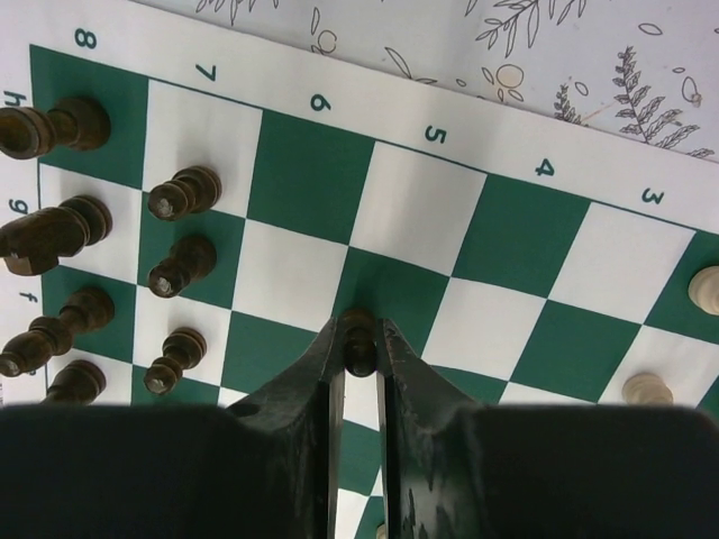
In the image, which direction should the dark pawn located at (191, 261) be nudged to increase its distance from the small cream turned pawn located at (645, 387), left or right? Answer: left
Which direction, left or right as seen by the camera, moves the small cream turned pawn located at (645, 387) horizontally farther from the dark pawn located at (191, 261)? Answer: right
